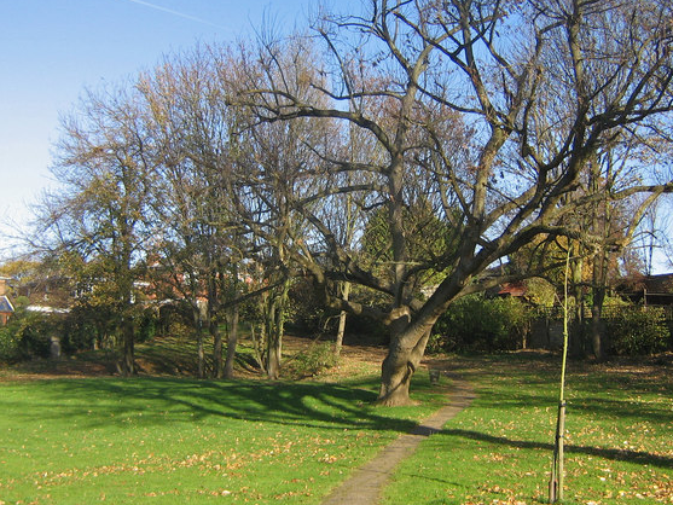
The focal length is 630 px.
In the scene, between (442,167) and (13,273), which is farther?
(13,273)

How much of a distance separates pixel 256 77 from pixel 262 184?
5.22 metres

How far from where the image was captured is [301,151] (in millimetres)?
18408

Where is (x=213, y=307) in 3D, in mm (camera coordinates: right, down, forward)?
(-4796, 2137, 24647)

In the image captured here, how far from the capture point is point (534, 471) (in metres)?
9.70

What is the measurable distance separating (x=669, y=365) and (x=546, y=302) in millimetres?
10678

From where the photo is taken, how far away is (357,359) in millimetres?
35027

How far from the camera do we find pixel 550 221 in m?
14.3

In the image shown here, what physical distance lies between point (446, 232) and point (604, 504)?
14394 mm

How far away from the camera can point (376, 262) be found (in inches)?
613

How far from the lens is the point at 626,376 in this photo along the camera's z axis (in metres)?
22.4

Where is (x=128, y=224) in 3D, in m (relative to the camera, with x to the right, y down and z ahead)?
(-8.58, -1.17, 26.06)

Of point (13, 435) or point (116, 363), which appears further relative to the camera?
point (116, 363)

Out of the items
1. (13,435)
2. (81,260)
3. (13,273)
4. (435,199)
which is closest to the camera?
(13,435)

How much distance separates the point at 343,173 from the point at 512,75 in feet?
32.9

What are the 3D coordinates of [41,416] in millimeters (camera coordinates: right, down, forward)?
(-8306, 4611, 17812)

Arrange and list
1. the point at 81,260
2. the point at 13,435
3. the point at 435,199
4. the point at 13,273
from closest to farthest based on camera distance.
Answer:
1. the point at 13,435
2. the point at 435,199
3. the point at 81,260
4. the point at 13,273

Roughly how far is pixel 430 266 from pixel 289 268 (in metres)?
3.69

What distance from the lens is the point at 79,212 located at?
25.5m

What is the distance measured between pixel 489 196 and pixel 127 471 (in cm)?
1233

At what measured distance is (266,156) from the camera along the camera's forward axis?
16.5m

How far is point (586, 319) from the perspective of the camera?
97.8ft

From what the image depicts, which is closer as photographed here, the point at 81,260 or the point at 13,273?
the point at 81,260
